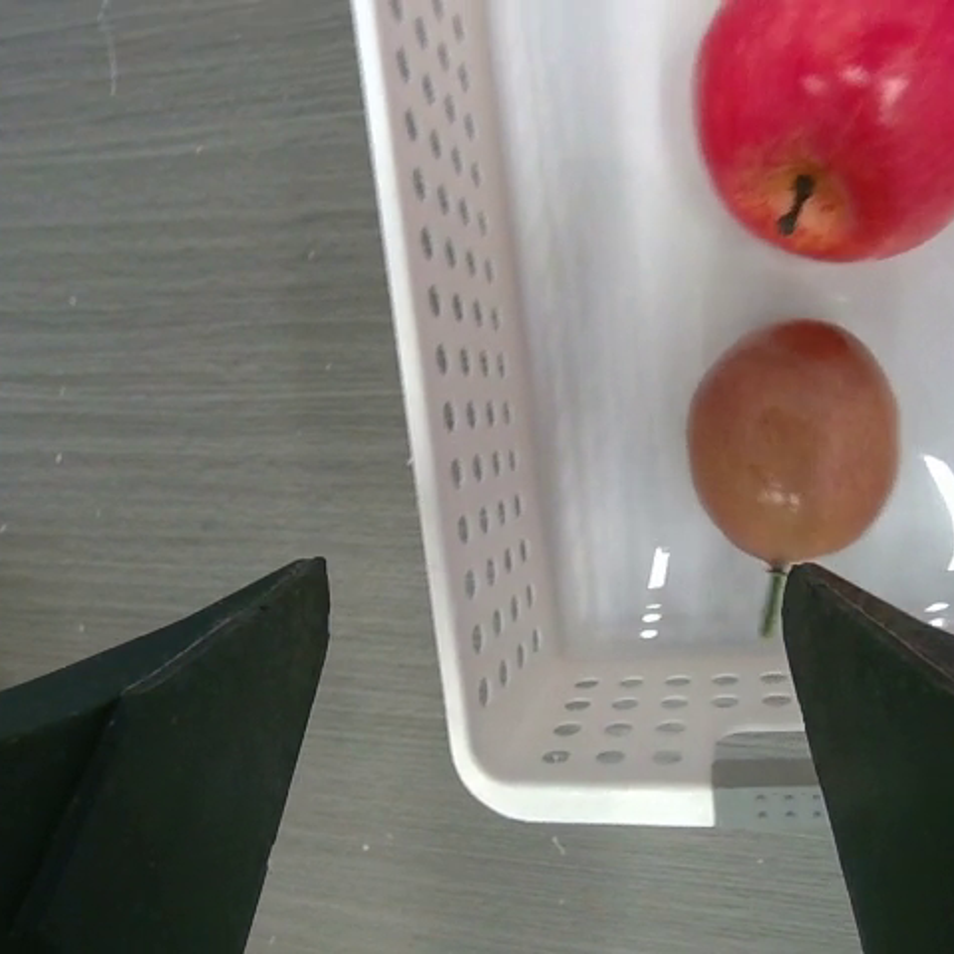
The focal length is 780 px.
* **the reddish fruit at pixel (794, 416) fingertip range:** 8.3 cm
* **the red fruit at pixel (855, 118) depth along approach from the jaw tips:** 9.1 cm
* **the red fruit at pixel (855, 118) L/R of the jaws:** right
